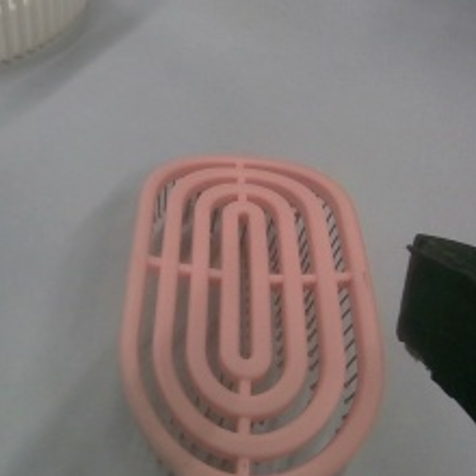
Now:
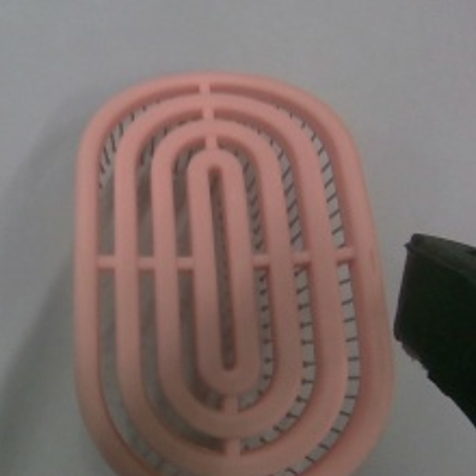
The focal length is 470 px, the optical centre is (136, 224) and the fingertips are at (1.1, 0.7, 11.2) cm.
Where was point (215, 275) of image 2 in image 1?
[238, 288]
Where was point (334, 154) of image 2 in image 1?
[336, 210]
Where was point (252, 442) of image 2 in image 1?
[260, 425]
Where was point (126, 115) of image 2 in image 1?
[178, 176]
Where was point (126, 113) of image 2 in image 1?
[178, 174]
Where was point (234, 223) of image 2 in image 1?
[256, 249]
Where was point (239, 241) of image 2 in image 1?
[258, 261]
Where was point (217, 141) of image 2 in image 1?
[247, 197]
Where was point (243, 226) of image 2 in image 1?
[263, 252]
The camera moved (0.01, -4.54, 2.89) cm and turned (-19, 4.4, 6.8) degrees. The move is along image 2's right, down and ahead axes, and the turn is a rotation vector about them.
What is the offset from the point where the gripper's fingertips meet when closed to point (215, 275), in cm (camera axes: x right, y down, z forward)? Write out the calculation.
Same point in image 1: (238, 288)
Lens distortion: small
Without the rotation = (238, 288) rotated by (19, -4.4, -6.8) degrees = (199, 121)
Disparity in y = 121 − 275 = -154 px
Pixels from centre = 121 − 224 = -103 px
Depth = (focal length × move down − pixels from centre × move ahead) ÷ disparity = (470 × (-4.54) − (-103) × 2.89) ÷ (-154) = (-2133.8 − (-297.67)) ÷ (-154) = -1836.13 ÷ (-154) = 11.9 cm
Right of the camera = (x − centre x) × depth ÷ focal length = (215 − 136) × 11.9 ÷ 470 = 2.0 cm
Down from the camera = (y − centre y) × depth ÷ focal length = (275 − 224) × 11.9 ÷ 470 = 1.3 cm
From the fingertips = (right, down, depth) − fingertips = (2.0, 1.3, 11.9) − (1.1, 0.7, 11.2) = (0.9, 0.6, 0.7) cm
Is that point where the fingertips would close? yes
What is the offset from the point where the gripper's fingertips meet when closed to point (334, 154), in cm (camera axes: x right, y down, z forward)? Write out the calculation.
Same point in image 1: (336, 210)
Lens distortion: small
Without the rotation = (336, 210) rotated by (19, -4.4, -6.8) degrees = (295, 26)
Disparity in y = 26 − 154 = -128 px
Pixels from centre = 26 − 224 = -198 px
Depth = (focal length × move down − pixels from centre × move ahead) ÷ disparity = (470 × (-4.54) − (-198) × 2.89) ÷ (-128) = (-2133.8 − (-572.22)) ÷ (-128) = -1561.58 ÷ (-128) = 12.2 cm
Right of the camera = (x − centre x) × depth ÷ focal length = (334 − 136) × 12.2 ÷ 470 = 5.1 cm
Down from the camera = (y − centre y) × depth ÷ focal length = (154 − 224) × 12.2 ÷ 470 = -1.8 cm
From the fingertips = (right, down, depth) − fingertips = (5.1, -1.8, 12.2) − (1.1, 0.7, 11.2) = (4.0, -2.5, 1.0) cm
Is that point where the fingertips would close? no
